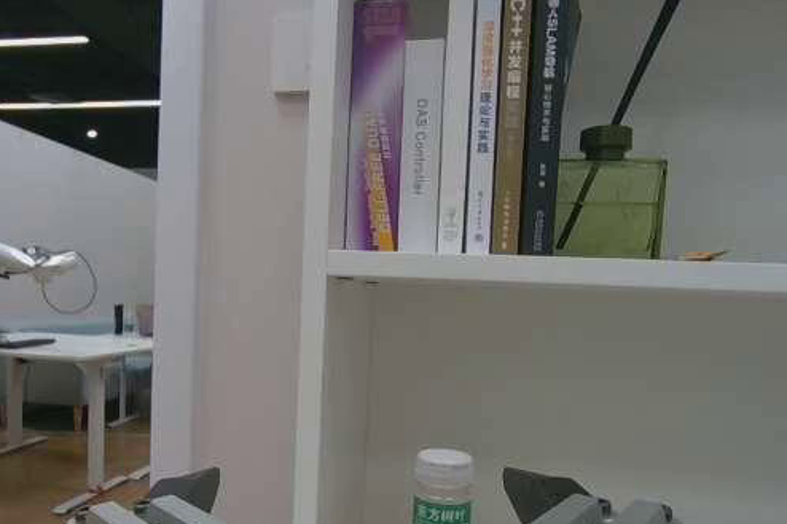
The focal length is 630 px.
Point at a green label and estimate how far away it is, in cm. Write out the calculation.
Position in the image: (432, 518)
Endpoints: (412, 514), (469, 521)
Apparent size = sqrt((469 - 412)**2 + (521 - 514)**2) = 57 px
Actual size ~ 3.9 cm
Depth = focal length * actual size / apparent size = 630 * 3.9 / 57 = 43.1 cm
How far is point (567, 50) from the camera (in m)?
0.49
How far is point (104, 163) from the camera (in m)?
5.30
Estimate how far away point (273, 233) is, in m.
0.72
